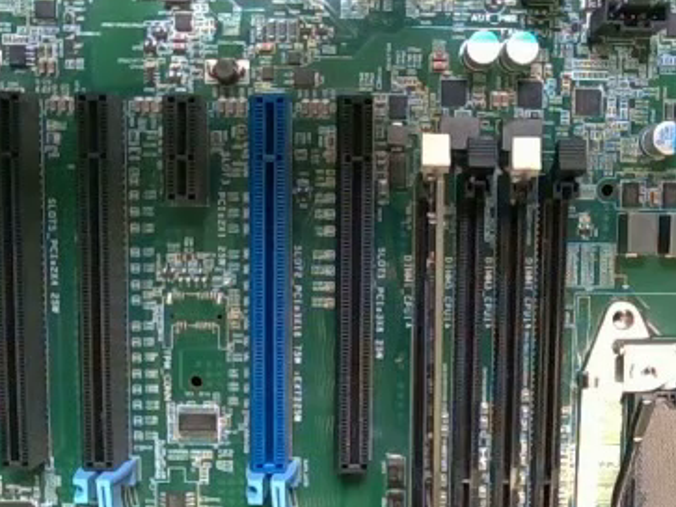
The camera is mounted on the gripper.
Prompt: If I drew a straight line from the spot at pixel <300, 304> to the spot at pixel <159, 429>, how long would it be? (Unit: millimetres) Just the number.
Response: 48

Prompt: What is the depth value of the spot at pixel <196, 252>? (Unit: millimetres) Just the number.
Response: 185

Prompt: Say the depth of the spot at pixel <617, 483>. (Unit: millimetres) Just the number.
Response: 182

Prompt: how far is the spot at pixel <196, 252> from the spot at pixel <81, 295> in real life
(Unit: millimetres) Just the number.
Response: 30

